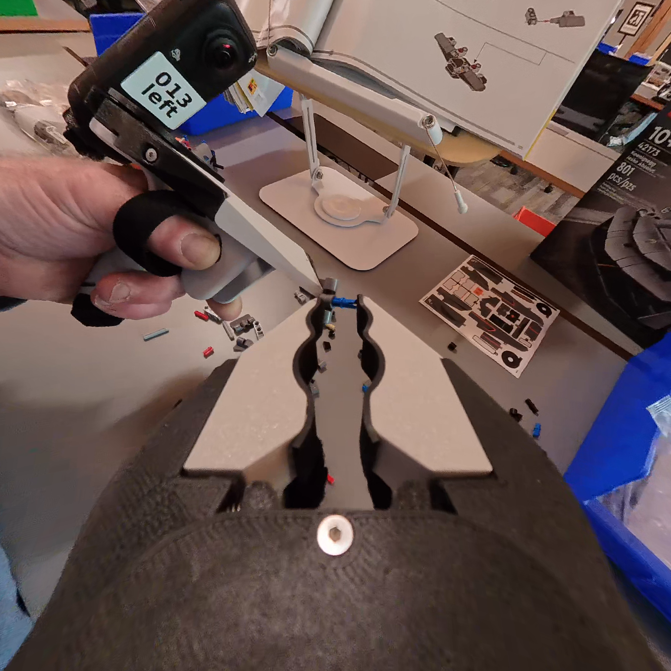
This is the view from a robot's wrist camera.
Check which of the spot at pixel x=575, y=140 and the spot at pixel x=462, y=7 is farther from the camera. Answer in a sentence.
Of the spot at pixel x=575, y=140 and the spot at pixel x=462, y=7, the camera is farther from the spot at pixel x=575, y=140.
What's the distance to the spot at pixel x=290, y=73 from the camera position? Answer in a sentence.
The depth of the spot at pixel x=290, y=73 is 32.2 centimeters.
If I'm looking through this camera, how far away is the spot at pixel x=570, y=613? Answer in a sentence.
The range from the camera to the spot at pixel x=570, y=613 is 4.2 centimeters.
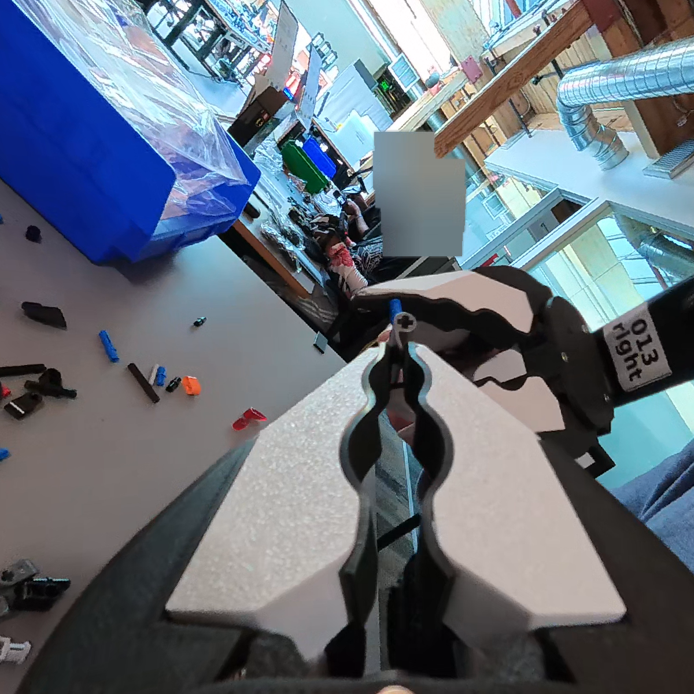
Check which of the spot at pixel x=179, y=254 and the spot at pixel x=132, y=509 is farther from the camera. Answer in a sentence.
Of the spot at pixel x=179, y=254 and the spot at pixel x=132, y=509, the camera is farther from the spot at pixel x=179, y=254.
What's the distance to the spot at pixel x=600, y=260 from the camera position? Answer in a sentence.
The depth of the spot at pixel x=600, y=260 is 410.5 centimeters.
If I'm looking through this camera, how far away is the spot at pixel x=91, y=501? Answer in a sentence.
The range from the camera to the spot at pixel x=91, y=501 is 24.8 centimeters.
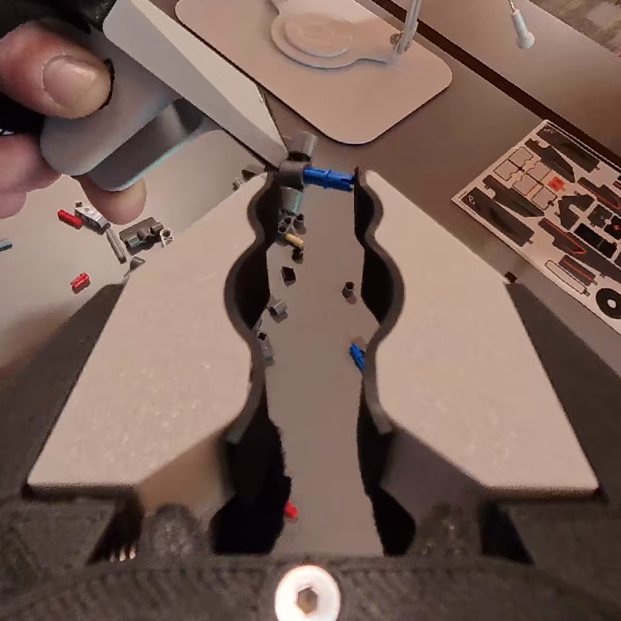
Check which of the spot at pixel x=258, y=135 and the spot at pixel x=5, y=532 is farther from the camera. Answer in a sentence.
Of the spot at pixel x=258, y=135 and the spot at pixel x=5, y=532, the camera is farther from the spot at pixel x=258, y=135.
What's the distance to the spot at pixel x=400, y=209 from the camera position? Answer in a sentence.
The depth of the spot at pixel x=400, y=209 is 11.2 centimeters.
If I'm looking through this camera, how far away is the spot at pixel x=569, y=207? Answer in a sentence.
The range from the camera to the spot at pixel x=569, y=207 is 42.1 centimeters.
